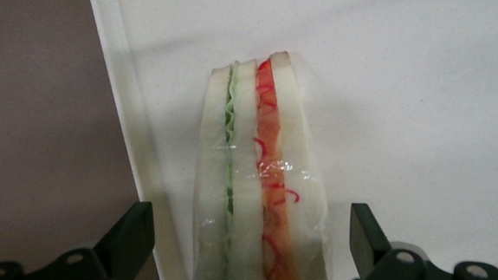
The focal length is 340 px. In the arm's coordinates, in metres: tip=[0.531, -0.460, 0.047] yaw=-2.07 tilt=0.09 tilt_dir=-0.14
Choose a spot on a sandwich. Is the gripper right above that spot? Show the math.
Sandwich: pixel (260, 192)
Spot straight below the gripper: (254, 208)
Error right in the picture ≈ 0.005 m
Error up in the picture ≈ 0.015 m
Picture right, in the arm's axes = (cos(yaw), sin(yaw)) = (cos(-2.07), sin(-2.07)) = (-0.479, -0.878)
Picture up, in the arm's axes = (-sin(yaw), cos(yaw)) = (0.878, -0.479)
Move = error right × picture right + error up × picture up = 0.005 × (-0.479, -0.878) + 0.015 × (0.878, -0.479) = (0.011, -0.012) m
New position = tip + move = (0.531, -0.460) + (0.011, -0.012) = (0.542, -0.472) m
Distance to move = √(0.011² + (-0.012)²) = 0.016 m
Lined up (within 0.02 m)? 0.016 < 0.02, so yes
